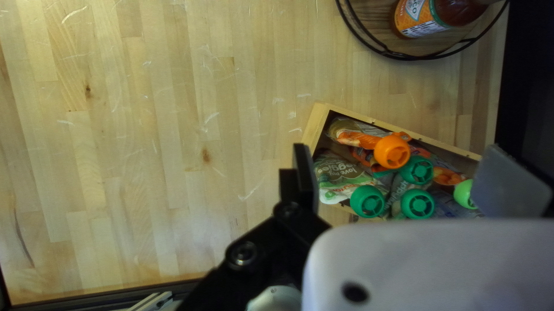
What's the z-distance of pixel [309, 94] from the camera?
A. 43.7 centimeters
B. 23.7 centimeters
A

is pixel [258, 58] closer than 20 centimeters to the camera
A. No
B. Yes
A

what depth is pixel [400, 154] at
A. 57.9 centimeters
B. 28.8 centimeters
B

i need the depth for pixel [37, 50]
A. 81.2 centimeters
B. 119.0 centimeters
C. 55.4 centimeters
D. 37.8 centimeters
D

